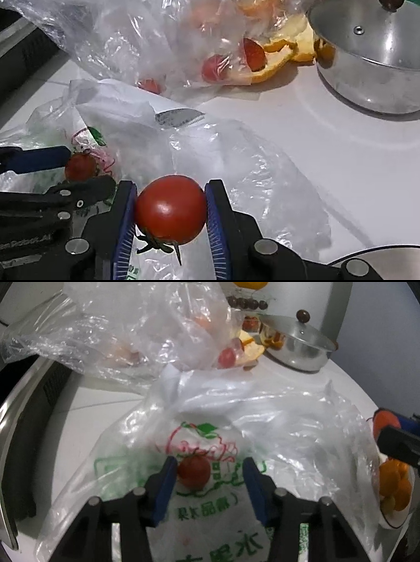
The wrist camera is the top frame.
How wide does the larger red tomato at (171, 208) measure (inches)? Use a full sentence. Answer: A gripper closing on the larger red tomato at (171, 208) needs an opening of about 1.1 inches.
From this vantage point, how far off is the larger red tomato at (171, 208) (inches)? Use a full sentence. Answer: In camera coordinates, the larger red tomato at (171, 208) has a depth of 4.1 inches.
Could you estimate how far the lidded steel pot at (383, 52) is from the camera (inches)? Use a full sentence. Answer: The estimated depth of the lidded steel pot at (383, 52) from the camera is 10.5 inches.
